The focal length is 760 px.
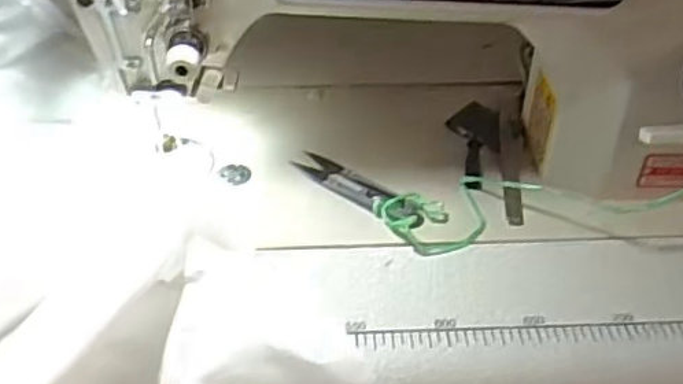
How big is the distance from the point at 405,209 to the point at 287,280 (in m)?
0.093

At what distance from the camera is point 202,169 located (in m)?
0.514

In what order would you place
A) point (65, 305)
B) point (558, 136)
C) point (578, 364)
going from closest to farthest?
1. point (65, 305)
2. point (578, 364)
3. point (558, 136)

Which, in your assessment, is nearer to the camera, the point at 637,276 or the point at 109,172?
the point at 637,276

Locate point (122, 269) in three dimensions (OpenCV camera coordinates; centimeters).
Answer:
(-10.3, 3.7, 36.2)

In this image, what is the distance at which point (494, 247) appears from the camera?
0.462 metres

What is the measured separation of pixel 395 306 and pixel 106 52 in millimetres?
218

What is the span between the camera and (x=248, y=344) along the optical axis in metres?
0.404

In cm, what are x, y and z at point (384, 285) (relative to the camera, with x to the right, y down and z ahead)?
(2.5, 5.4, 44.0)

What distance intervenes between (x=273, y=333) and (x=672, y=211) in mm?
259

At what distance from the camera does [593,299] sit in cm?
43.2

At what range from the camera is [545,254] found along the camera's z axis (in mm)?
456

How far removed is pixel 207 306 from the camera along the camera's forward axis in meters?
0.414

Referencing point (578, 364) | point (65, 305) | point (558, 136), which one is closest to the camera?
point (65, 305)

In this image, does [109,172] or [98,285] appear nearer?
[98,285]

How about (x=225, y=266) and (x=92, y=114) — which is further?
(x=92, y=114)

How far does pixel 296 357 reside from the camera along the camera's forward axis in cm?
39.7

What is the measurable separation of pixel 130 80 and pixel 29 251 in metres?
0.145

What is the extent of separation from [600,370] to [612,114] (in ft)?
0.501

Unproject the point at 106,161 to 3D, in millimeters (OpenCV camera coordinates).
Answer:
(-154, -20, 504)

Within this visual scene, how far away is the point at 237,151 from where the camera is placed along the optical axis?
52.8 centimetres

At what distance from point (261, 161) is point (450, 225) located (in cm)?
13.9

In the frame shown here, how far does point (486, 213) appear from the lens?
482mm
